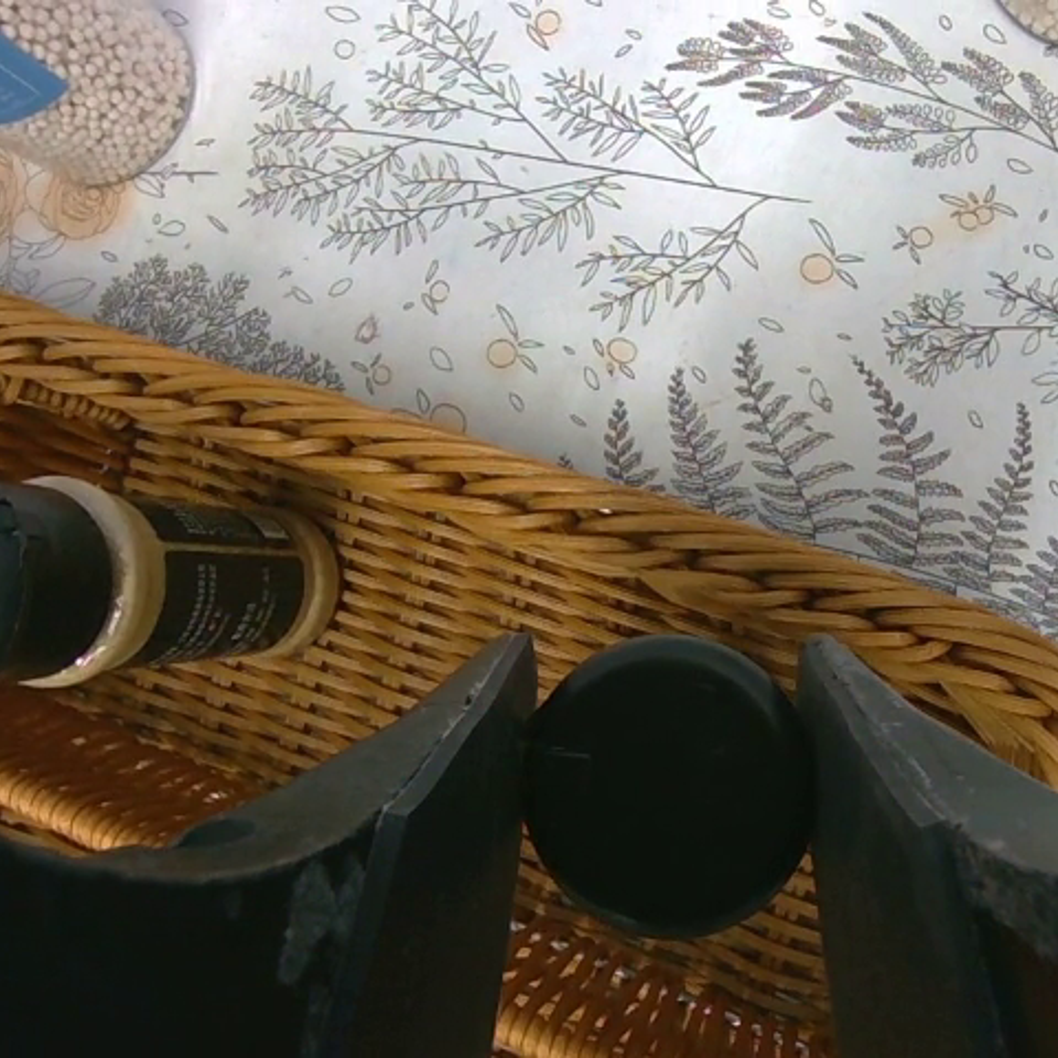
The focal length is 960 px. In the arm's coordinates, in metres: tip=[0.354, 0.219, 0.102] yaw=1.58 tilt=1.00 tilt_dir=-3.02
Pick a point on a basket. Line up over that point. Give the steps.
Basket: at (47, 772)
Where the gripper would land: (665, 656)
Gap right in the picture ≈ -0.155 m
Gap up in the picture ≈ -0.027 m
Picture right, in the arm's axes = (cos(yaw), sin(yaw)) = (cos(1.58), sin(1.58)) = (-0.009, 1.000)
Picture up, in the arm's axes = (-sin(yaw), cos(yaw)) = (-1.000, -0.009)
Move = gap right × picture right + gap up × picture up = -0.155 × (-0.009, 1.000) + (-0.027) × (-1.000, -0.009) = (0.028, -0.155) m
Goal = tip + move = (0.354, 0.219) + (0.028, -0.155) = (0.382, 0.064) m
Distance to move = √(0.028² + (-0.155)²) = 0.158 m
Lined up already (within 0.02 m)? 0.158 ≥ 0.02, so no
